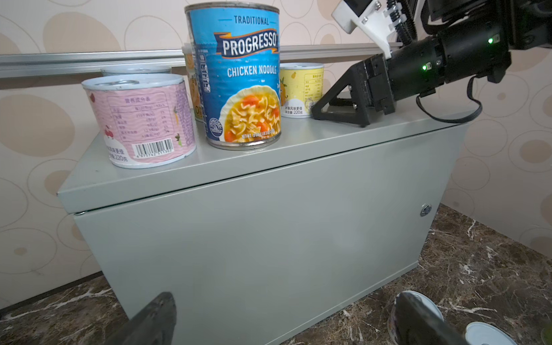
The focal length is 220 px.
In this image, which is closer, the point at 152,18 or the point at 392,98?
the point at 392,98

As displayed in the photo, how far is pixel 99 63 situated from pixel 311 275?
0.498 meters

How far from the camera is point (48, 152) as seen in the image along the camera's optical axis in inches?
17.34

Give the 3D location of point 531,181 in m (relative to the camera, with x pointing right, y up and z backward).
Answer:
(0.693, -0.024, -0.567)

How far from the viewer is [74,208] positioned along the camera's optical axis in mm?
177

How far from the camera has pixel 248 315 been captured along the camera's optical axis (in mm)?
321

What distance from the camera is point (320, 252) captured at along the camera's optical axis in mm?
331

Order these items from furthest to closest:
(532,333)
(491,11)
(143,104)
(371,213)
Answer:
(532,333) → (371,213) → (491,11) → (143,104)

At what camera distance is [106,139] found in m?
0.189

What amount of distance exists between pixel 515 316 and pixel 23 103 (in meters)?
0.971

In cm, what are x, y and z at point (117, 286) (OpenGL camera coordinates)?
(-15.3, -10.3, -22.0)

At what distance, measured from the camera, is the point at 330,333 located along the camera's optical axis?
40.1cm

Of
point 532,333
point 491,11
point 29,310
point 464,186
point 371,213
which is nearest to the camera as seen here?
point 491,11

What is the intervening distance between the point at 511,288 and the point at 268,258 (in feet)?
1.847

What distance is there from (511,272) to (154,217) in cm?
73.6

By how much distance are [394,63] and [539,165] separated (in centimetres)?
62.7

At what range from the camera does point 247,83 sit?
0.649 feet

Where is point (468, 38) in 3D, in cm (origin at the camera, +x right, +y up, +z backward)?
(20.0, 13.0, -22.3)

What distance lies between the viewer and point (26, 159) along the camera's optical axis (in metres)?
0.429

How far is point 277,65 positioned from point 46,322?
625mm

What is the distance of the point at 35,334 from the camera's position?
1.404 ft

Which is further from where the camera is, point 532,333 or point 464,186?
point 464,186

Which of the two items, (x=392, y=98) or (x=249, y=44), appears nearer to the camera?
(x=249, y=44)
